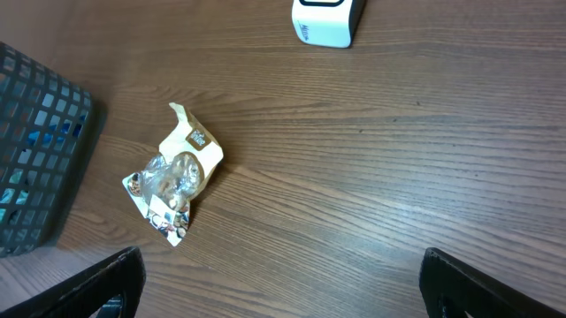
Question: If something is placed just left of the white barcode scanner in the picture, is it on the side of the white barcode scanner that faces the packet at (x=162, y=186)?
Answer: yes

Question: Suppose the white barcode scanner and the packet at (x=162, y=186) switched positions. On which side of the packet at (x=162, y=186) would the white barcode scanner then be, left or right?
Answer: left

